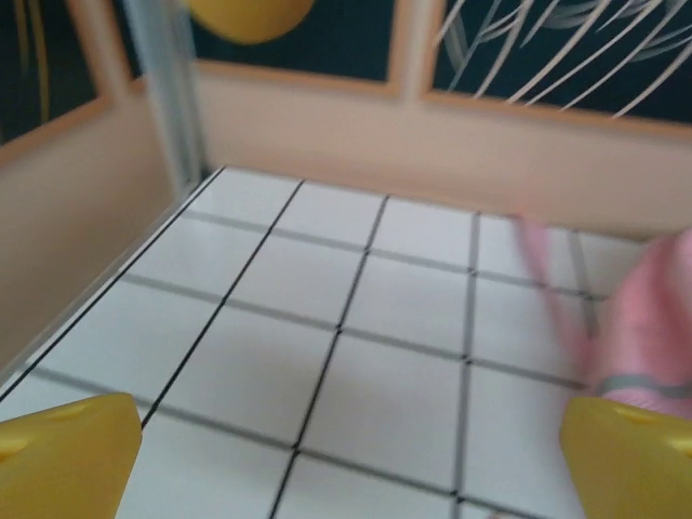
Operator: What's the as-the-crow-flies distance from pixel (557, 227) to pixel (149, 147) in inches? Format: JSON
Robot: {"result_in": 17.7}
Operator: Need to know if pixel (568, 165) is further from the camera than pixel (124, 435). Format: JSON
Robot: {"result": true}
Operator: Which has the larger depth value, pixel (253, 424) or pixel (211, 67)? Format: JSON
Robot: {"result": "pixel (211, 67)"}
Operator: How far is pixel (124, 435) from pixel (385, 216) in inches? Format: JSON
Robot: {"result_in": 15.1}
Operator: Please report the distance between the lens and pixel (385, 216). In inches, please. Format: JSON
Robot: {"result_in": 17.8}
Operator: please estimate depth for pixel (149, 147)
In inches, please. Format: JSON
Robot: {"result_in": 18.4}
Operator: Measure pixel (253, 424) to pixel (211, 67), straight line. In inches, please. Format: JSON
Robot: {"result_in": 15.0}
